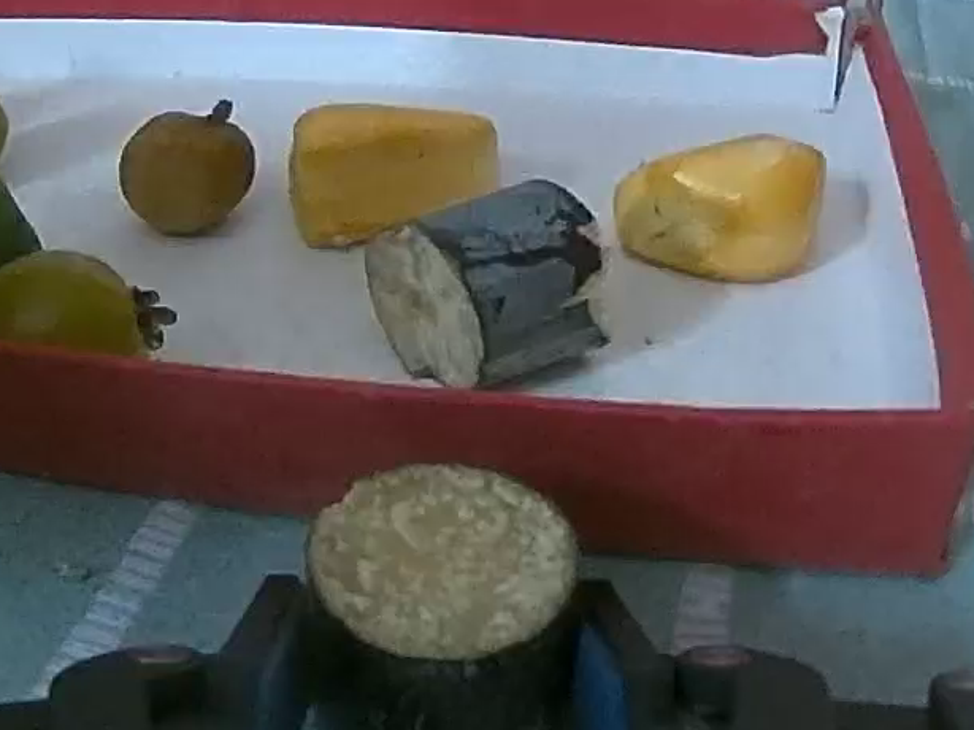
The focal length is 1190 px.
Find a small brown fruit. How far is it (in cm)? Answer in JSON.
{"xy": [184, 170], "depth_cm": 26.4}
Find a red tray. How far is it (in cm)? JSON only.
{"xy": [846, 486], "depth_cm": 16.9}
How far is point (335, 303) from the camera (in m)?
0.251
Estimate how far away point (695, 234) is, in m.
0.243
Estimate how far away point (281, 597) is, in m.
0.126
